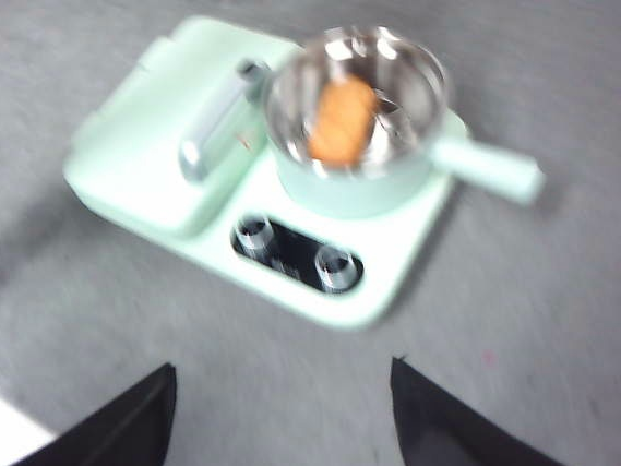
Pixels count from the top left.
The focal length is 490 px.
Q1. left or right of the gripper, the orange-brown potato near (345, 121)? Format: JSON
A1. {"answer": "right"}

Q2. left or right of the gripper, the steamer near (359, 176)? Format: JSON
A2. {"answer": "right"}

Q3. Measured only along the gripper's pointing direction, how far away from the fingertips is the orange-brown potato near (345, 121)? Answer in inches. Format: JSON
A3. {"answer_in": 12.7}

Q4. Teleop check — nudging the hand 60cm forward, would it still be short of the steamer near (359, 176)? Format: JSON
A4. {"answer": false}

